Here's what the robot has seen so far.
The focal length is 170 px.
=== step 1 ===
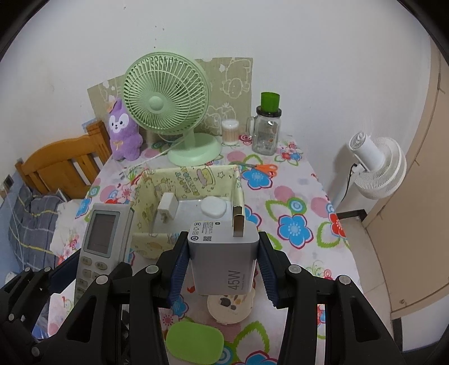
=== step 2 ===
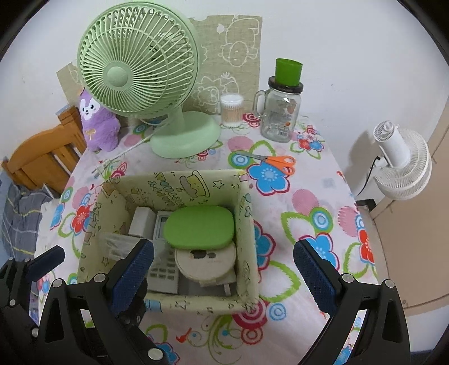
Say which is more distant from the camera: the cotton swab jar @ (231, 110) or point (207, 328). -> The cotton swab jar @ (231, 110).
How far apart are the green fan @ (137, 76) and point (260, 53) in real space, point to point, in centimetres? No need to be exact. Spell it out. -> Thirty-one centimetres.
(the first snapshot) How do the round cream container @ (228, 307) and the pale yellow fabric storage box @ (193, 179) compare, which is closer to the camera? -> The round cream container.
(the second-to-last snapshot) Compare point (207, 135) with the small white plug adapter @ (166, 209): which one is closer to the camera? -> The small white plug adapter @ (166, 209).
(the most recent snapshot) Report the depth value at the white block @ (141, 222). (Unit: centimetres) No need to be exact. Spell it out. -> Twenty-two centimetres.
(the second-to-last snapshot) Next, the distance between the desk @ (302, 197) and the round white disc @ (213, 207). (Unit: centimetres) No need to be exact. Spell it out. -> Twenty-two centimetres.
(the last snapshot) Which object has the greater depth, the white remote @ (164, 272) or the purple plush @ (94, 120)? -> The purple plush.
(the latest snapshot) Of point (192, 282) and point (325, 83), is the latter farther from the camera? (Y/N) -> Y.
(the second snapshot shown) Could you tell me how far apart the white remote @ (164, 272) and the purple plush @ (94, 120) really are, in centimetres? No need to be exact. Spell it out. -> Forty centimetres.
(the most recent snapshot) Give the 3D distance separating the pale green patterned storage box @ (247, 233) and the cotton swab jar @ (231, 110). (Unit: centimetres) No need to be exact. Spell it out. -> Thirty-one centimetres.
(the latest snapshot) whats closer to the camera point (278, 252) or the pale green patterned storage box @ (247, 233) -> The pale green patterned storage box @ (247, 233).
